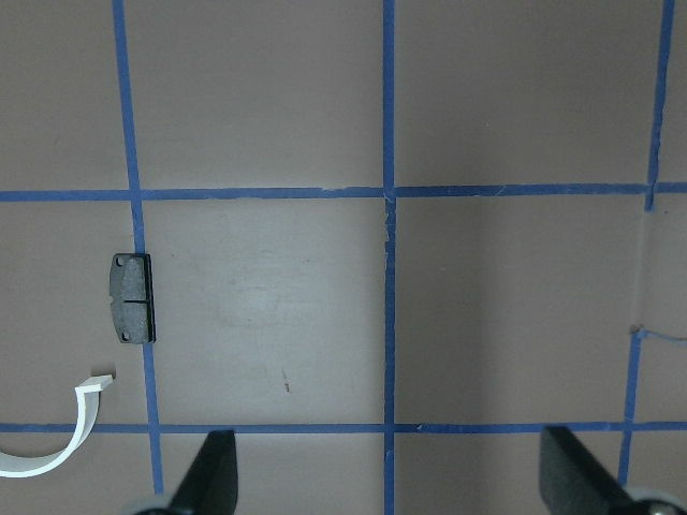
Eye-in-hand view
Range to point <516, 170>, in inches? 18 in.
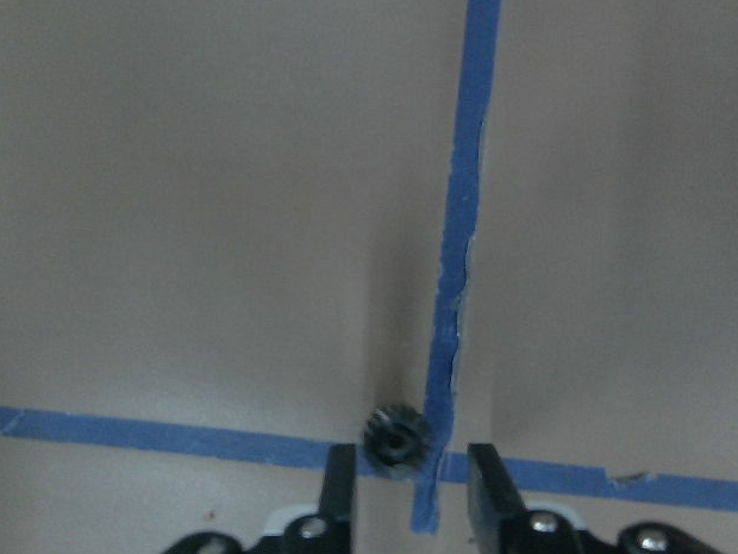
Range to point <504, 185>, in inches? 7 in.
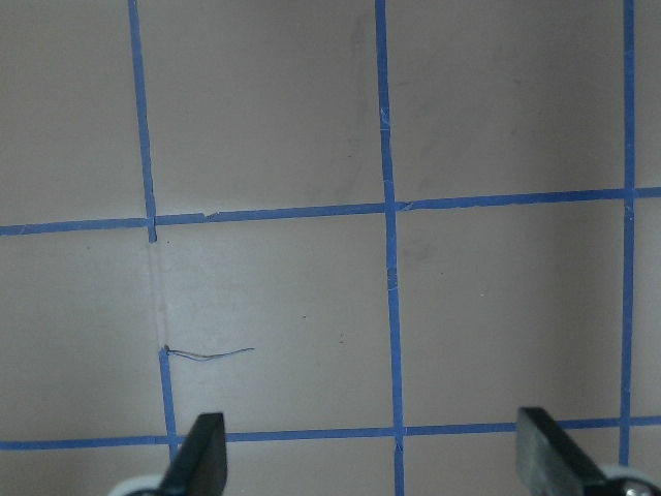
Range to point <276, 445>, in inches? 21 in.
